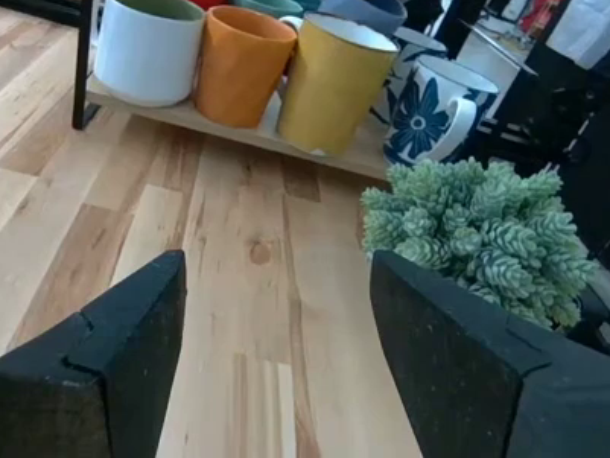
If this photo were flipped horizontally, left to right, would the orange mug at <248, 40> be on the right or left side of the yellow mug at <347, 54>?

Right

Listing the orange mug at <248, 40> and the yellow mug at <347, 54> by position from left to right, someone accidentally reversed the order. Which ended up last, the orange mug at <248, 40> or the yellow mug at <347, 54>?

The orange mug

